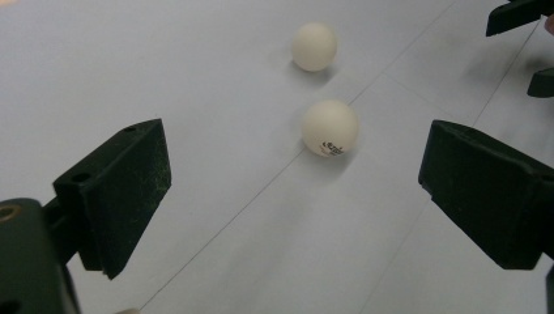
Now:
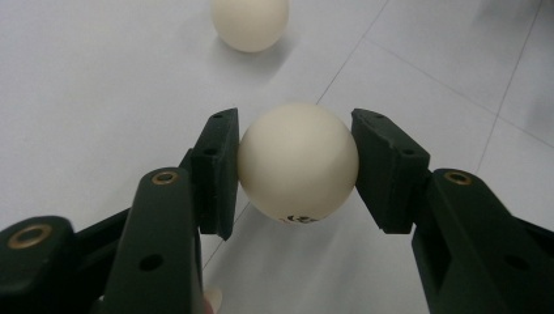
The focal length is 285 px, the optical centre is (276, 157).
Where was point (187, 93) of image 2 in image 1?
[269, 89]
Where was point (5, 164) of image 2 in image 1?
[167, 111]
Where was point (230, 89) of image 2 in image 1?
[295, 91]
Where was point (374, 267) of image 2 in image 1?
[377, 200]
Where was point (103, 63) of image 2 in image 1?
[222, 68]
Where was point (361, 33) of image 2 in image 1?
[381, 70]
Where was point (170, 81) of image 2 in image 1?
[259, 82]
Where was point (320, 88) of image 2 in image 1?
[351, 97]
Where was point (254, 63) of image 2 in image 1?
[310, 78]
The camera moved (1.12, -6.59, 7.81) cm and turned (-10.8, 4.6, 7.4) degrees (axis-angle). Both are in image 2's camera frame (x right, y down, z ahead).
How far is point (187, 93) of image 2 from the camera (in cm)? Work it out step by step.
Same point in image 1: (269, 89)
Lens distortion: small
With the camera's turn undone = (269, 89) rotated by (10.8, -4.6, -7.4) degrees = (232, 31)
Parallax in y = 31 - 93 = -62 px
Pixels from centre = 31 - 157 = -126 px
Depth = (focal length * move down - pixels from centre * move ahead) / parallax = (285 * (-6.59) - (-126) * 7.81) / (-62) = (-1878.15 - (-984.06)) / (-62) = -894.09 / (-62) = 14.4 cm
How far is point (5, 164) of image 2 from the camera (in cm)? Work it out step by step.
Same point in image 1: (167, 111)
Lens distortion: small
With the camera's turn undone = (167, 111) rotated by (10.8, -4.6, -7.4) degrees = (125, 68)
Parallax in x = 125 - 5 = 120 px
Pixels from centre = 125 - 276 = -151 px
Depth = (focal length * move right - pixels from centre * move ahead) / parallax = (285 * 1.12 - (-151) * 7.81) / 120 = (319.2 - (-1179.31)) / 120 = 1498.51 / 120 = 12.5 cm
